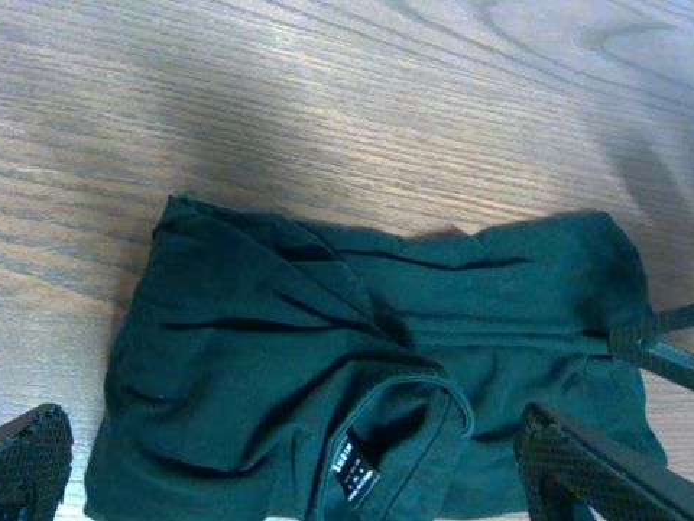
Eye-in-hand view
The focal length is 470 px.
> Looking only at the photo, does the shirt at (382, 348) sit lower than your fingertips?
No.
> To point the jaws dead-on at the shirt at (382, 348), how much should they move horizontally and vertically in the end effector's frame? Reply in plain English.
Move 50 mm to the right and 72 mm down.
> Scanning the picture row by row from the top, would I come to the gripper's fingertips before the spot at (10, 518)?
Yes.
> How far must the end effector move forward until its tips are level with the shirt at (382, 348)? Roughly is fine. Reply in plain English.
Around 124 mm to go.
